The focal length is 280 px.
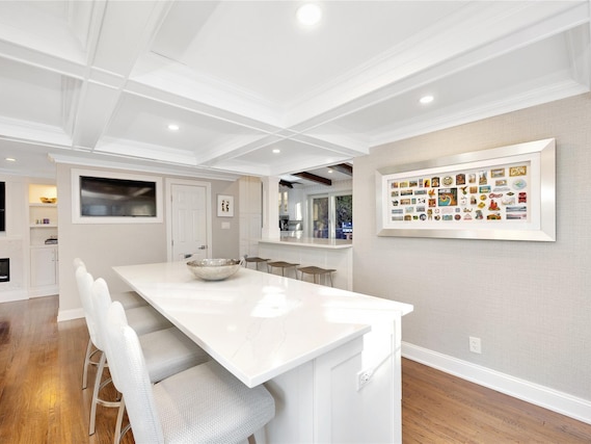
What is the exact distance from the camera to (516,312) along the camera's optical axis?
212 cm

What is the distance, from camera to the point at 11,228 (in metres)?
4.75

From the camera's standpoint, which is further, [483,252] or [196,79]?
[483,252]

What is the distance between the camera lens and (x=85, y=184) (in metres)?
3.84

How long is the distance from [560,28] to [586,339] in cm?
188

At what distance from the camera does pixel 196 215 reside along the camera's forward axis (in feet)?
15.9

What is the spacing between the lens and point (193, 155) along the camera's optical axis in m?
3.95

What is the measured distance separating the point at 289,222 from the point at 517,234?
6238 mm

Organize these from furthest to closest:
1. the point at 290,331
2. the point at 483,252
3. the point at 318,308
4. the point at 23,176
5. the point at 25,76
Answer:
the point at 23,176 > the point at 483,252 > the point at 25,76 > the point at 318,308 > the point at 290,331

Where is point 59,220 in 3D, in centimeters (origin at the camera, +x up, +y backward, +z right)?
(1, -364, -306)

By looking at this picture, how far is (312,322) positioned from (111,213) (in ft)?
13.0

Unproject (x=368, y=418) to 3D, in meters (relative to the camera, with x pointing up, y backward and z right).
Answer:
(-0.89, -1.27, 0.33)

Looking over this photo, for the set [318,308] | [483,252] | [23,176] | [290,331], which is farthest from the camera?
[23,176]

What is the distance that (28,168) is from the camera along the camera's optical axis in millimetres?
4586

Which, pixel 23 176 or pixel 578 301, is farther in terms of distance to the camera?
pixel 23 176

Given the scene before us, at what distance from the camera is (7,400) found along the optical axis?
2.04 m

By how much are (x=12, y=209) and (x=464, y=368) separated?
6804 mm

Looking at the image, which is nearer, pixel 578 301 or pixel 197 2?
pixel 197 2

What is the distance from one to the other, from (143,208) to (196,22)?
3.53 metres

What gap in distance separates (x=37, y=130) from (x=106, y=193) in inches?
51.6

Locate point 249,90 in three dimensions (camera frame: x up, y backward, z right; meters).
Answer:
(0.98, -2.10, -0.34)

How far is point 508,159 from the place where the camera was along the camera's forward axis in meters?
2.09

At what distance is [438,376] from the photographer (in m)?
2.40
